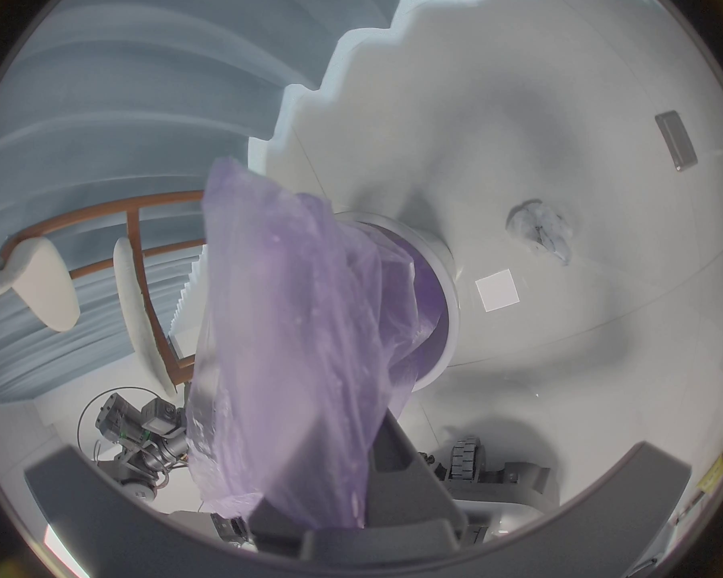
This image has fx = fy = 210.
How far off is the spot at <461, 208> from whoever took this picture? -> 35.0 centimeters
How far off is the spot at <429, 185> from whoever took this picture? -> 36.6 centimeters
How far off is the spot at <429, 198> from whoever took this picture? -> 37.4 centimeters
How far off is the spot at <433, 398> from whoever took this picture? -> 49.6 centimeters
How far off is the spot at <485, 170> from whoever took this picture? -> 30.7 centimeters
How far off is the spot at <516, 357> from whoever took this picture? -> 36.5 centimeters
